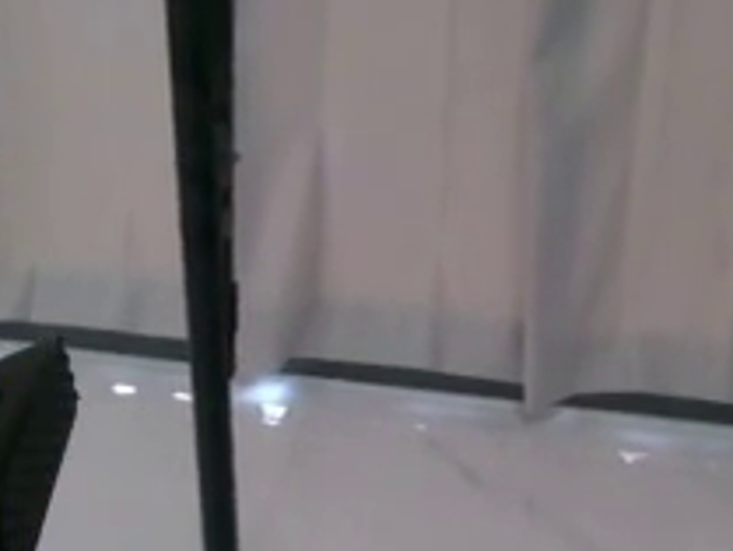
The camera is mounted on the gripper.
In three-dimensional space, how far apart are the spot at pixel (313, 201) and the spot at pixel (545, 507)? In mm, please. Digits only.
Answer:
523
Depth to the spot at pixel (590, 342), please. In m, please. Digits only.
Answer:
1.556
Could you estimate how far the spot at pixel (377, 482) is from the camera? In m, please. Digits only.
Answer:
1.417
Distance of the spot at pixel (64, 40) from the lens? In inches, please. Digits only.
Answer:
60.5
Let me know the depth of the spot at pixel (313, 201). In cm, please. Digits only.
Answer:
157.9
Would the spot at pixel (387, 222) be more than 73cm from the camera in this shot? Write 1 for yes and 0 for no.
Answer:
1
